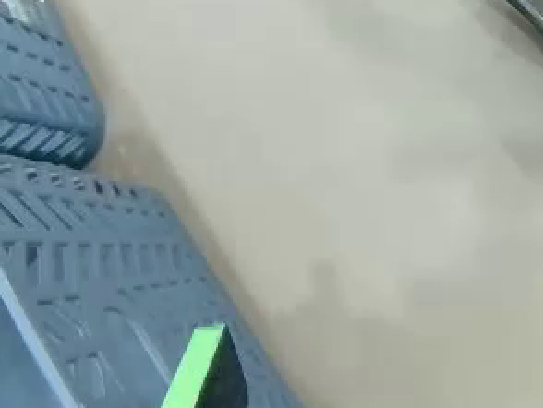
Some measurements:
dist the spot at 172,26 to the spot at 161,204 (millimetres) ... 77
3D dist the spot at 185,207 to the spot at 170,135 (millimetres) ... 31
the spot at 390,224 distance from the spot at 95,152 (millimetres) ... 133
lens-to-spot at 390,224 distance (millimetres) ... 249
depth order the spot at 372,128 vs the spot at 95,152 - farther ... spot at 95,152
distance camera to the spot at 170,135 (millimetres) ... 282
the spot at 161,204 depth from viewpoint (millimetres) ... 274
